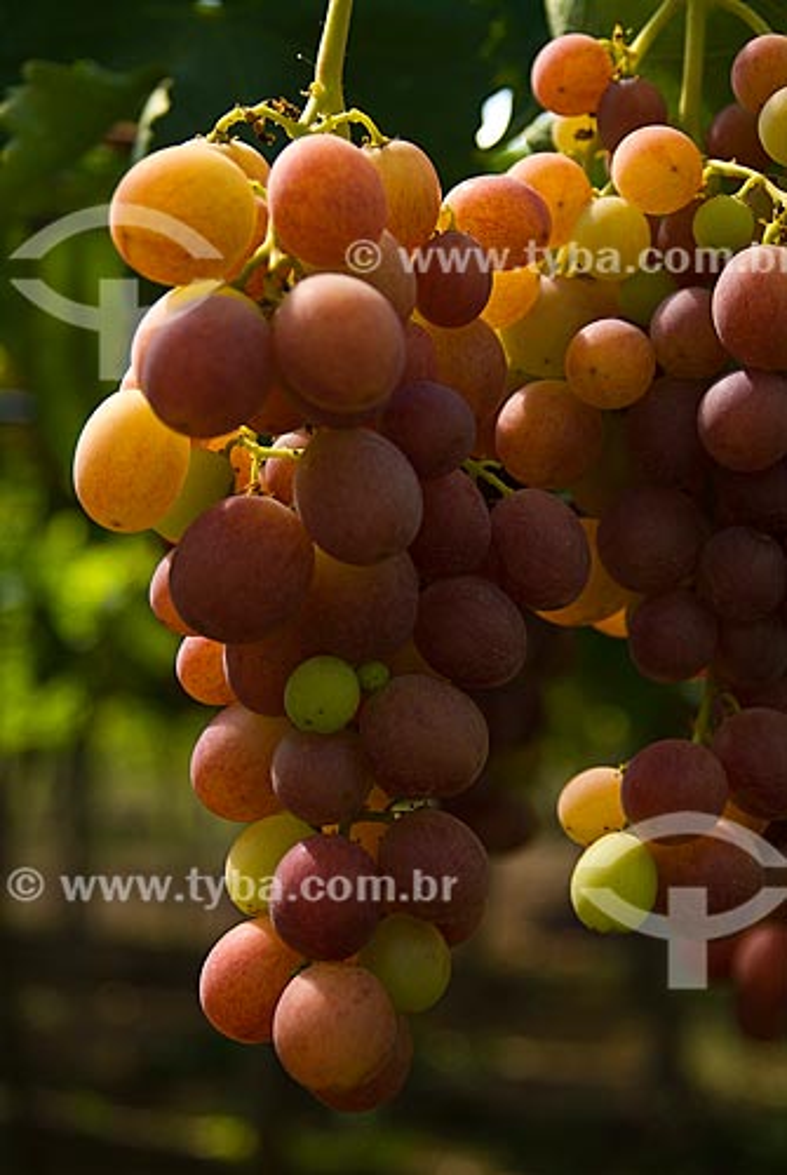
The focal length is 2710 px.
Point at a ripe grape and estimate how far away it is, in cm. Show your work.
Position in the image: (207, 363)
Endpoints: (177, 428), (240, 294)
Size in the image = √((240 − 177)² + (428 − 294)²) = 148 px
Physical size ≈ 2.1 cm
Depth = focal length × physical size / size in the image = 2710 × 2.1 / 148 = 38.5 cm
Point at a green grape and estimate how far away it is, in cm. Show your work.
Position in the image: (259, 858)
Endpoints: (236, 903), (287, 811)
Size in the image = √((287 − 236)² + (903 − 811)²) = 105 px
Physical size ≈ 1.7 cm
Depth = focal length × physical size / size in the image = 2710 × 1.7 / 105 = 43.9 cm
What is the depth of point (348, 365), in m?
0.38
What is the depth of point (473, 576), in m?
0.44
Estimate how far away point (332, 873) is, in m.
0.41
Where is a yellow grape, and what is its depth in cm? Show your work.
Position in the image: (128, 464)
Endpoints: (128, 529), (130, 388)
Size in the image = √((130 − 128)² + (529 − 388)²) = 141 px
Physical size ≈ 2.2 cm
Depth = focal length × physical size / size in the image = 2710 × 2.2 / 141 = 42.3 cm
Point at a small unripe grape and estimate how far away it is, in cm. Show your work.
Position in the image: (323, 694)
Endpoints: (299, 729), (346, 663)
Size in the image = √((346 − 299)² + (729 − 663)²) = 81 px
Physical size ≈ 1.3 cm
Depth = focal length × physical size / size in the image = 2710 × 1.3 / 81 = 43.5 cm
